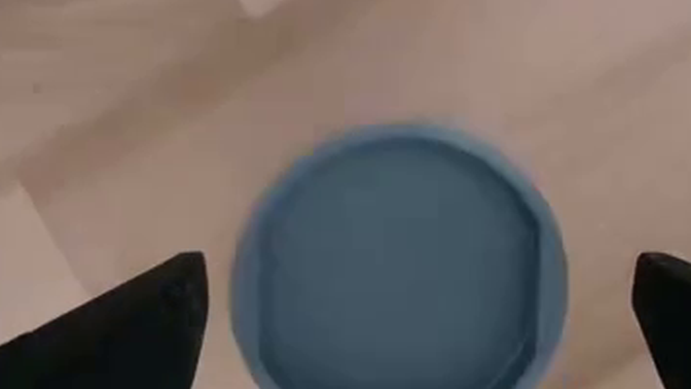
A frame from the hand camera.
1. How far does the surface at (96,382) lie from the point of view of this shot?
7.2 centimetres
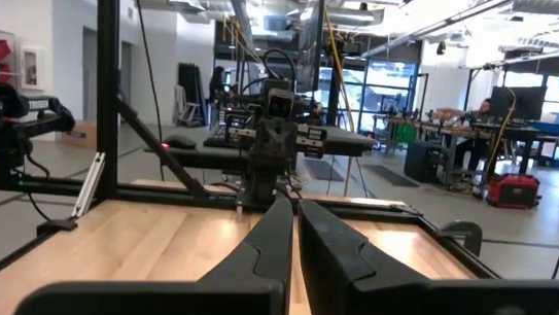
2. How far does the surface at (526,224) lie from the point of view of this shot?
374.4 centimetres
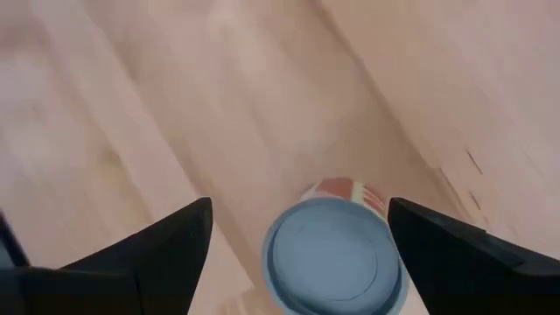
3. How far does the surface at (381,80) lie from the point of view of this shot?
16.3 centimetres
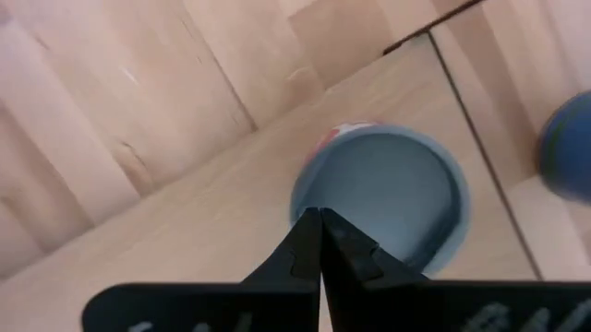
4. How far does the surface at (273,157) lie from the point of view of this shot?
14.4 centimetres
